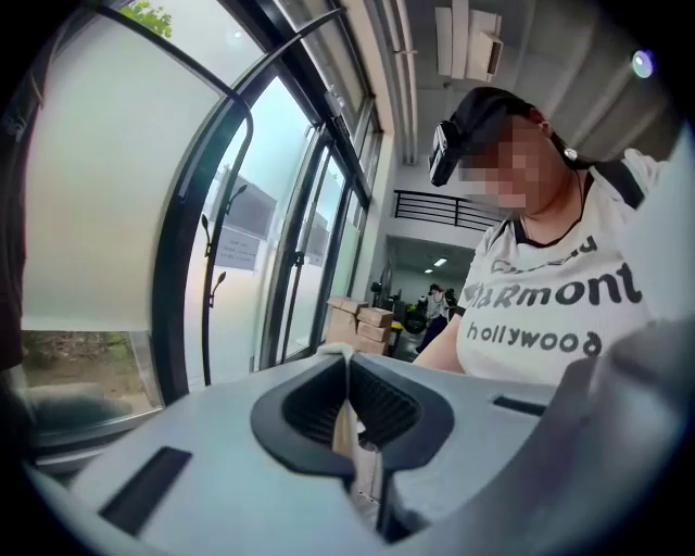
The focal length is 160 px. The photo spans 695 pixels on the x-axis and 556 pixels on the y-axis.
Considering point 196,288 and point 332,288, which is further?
point 332,288

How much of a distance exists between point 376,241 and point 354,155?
4.720ft

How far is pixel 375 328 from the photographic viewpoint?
1719 mm

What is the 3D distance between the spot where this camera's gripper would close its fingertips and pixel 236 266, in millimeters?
1003

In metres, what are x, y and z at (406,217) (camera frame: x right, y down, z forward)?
(1.550, -1.359, 3.768)

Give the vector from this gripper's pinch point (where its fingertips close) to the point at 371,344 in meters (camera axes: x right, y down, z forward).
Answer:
(0.308, 0.755, 1.620)

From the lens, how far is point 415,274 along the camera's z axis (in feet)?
15.80

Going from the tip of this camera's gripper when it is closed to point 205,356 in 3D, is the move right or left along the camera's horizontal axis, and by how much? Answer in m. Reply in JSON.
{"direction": "left", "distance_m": 0.435}

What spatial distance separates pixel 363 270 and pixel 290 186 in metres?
1.96

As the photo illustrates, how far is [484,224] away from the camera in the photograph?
314.8 centimetres

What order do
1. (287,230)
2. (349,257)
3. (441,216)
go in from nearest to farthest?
(287,230) → (349,257) → (441,216)

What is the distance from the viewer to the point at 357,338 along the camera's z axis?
1.79 m

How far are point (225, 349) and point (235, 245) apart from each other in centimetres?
66.5

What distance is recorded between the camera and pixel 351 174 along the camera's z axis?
78.78 inches

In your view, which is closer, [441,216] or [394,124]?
[394,124]

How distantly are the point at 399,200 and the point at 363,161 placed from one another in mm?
1685

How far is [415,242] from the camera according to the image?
4.11 meters

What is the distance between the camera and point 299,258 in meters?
1.29

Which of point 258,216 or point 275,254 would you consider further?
point 275,254

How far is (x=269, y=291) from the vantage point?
111.8cm

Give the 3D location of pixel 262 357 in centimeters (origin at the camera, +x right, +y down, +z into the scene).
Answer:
(-63.6, 66.7, 111.8)

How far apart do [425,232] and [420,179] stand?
1541 millimetres

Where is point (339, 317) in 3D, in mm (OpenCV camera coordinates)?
(-52, 534, 1901)

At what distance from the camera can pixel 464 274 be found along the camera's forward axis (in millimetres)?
4339

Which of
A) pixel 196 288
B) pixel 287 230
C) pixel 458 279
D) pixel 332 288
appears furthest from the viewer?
pixel 458 279

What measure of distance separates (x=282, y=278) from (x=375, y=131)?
3.73 meters

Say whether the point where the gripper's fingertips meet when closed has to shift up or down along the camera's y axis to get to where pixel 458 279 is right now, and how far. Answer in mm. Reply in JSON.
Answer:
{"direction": "down", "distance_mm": 157}
